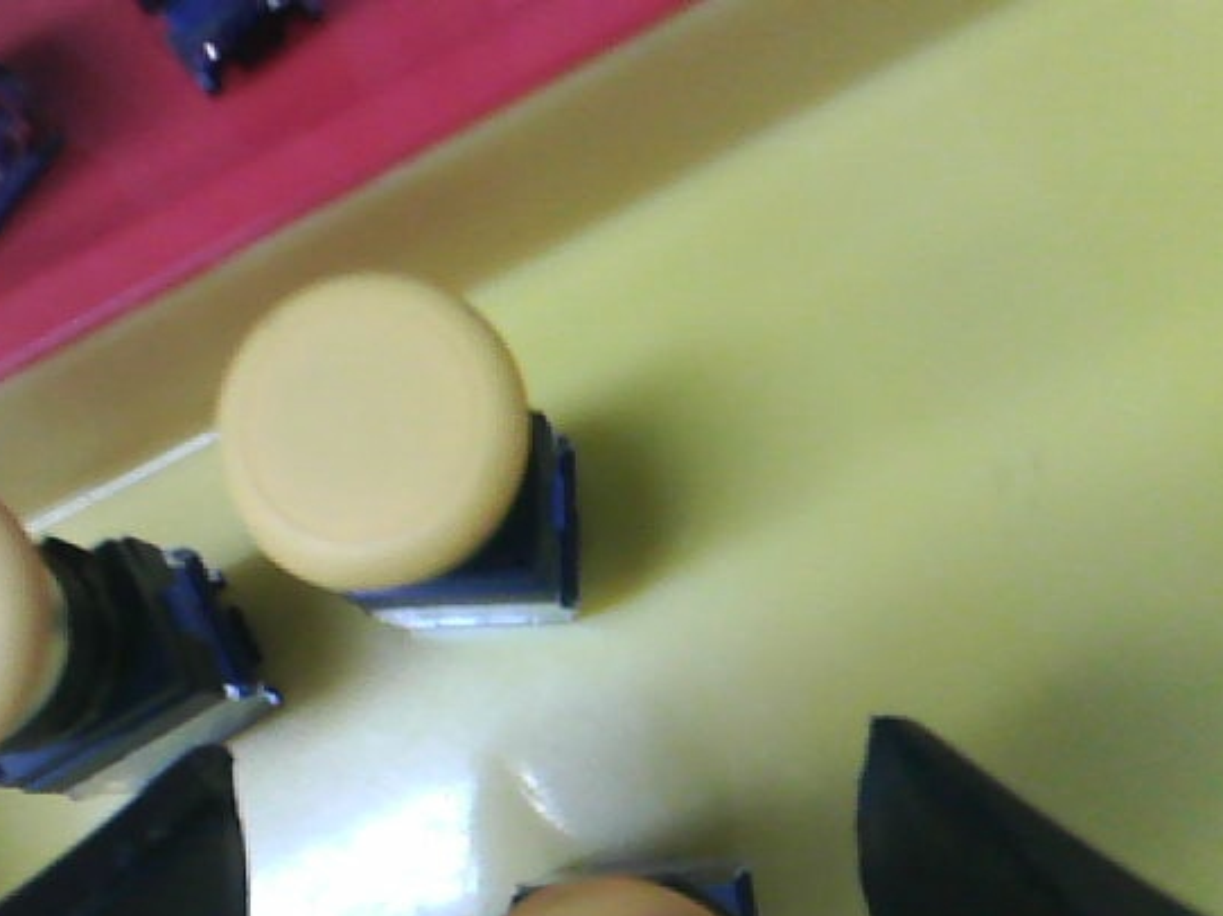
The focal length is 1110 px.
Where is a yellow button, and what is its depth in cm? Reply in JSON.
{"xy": [373, 400], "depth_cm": 13.4}
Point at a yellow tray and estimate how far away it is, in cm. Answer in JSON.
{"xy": [878, 294], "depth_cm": 20.8}
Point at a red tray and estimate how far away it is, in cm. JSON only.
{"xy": [172, 174], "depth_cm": 23.1}
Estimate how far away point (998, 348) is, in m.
0.203
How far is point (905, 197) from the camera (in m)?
0.211
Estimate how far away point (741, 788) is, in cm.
19.2
